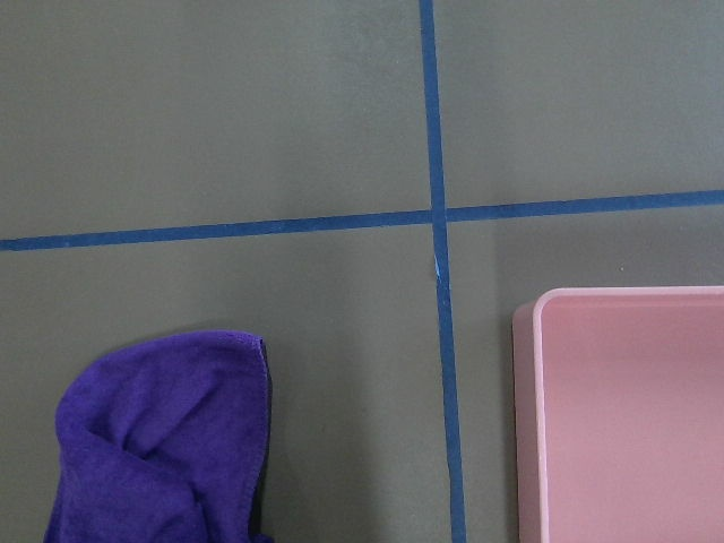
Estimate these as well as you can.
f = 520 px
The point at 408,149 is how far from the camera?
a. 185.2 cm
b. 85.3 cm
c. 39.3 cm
c
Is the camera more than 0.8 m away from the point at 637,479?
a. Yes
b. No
b
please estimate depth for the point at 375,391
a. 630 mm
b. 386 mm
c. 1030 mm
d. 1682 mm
b
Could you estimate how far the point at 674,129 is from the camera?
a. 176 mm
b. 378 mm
b
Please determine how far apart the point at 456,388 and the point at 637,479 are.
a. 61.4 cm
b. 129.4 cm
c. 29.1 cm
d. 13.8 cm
d
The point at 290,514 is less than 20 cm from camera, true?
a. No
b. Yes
a
